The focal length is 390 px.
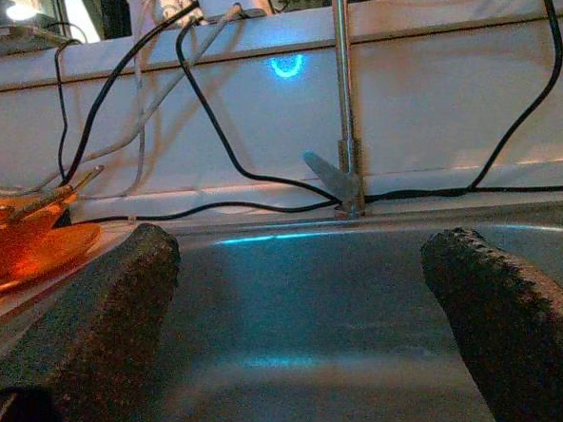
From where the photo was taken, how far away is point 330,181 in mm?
396

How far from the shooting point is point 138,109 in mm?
480

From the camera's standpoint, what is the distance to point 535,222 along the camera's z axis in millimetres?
340

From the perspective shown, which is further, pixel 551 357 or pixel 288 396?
pixel 288 396

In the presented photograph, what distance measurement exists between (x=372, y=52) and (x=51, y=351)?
43.3 centimetres

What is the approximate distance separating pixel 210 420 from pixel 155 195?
282 millimetres

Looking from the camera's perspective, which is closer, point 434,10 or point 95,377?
point 95,377

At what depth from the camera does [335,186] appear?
0.397 metres

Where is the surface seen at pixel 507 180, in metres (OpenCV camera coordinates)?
(0.254, -0.035, 0.426)

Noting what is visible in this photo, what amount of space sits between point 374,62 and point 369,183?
13.6cm

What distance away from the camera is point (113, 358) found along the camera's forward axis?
6.7 centimetres

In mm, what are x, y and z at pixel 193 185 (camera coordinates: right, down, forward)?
(-116, -34, 502)

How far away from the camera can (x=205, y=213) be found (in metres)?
0.491

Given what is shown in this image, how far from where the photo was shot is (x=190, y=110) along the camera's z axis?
0.478 metres

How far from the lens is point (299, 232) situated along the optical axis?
0.399 m

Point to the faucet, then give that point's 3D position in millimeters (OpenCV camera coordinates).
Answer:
(344, 104), at (67, -114, 406)

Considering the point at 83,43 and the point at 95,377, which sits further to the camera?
the point at 83,43
